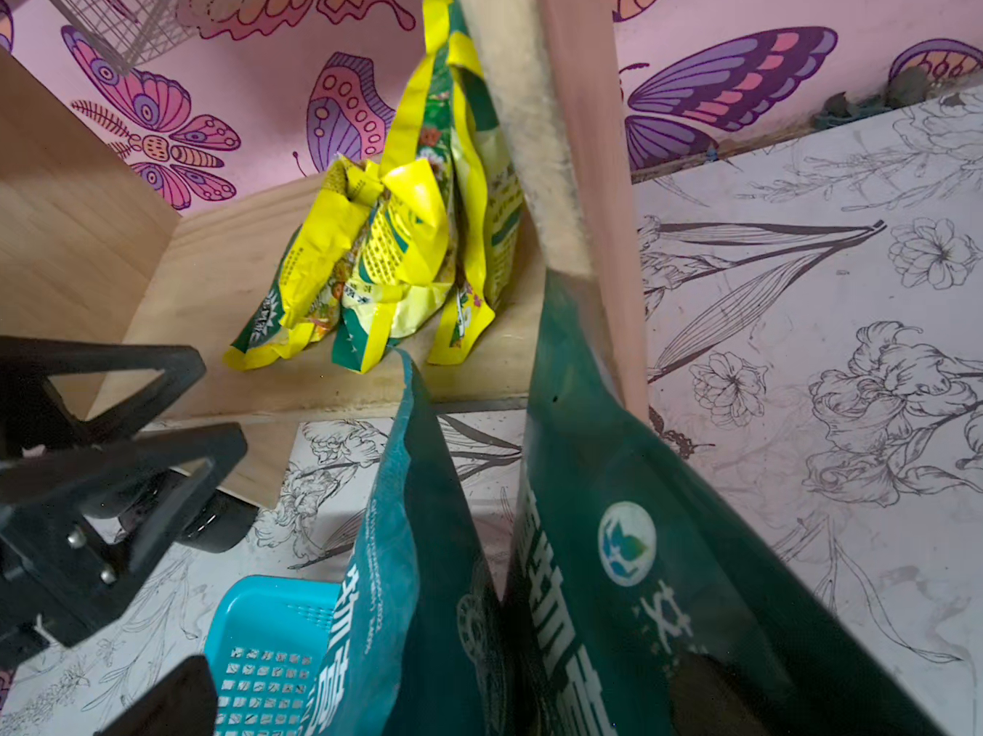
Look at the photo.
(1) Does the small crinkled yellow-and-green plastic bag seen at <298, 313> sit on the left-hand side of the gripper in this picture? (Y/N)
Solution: Y.
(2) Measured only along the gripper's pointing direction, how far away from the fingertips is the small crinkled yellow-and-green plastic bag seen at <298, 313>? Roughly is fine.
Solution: About 15 cm.
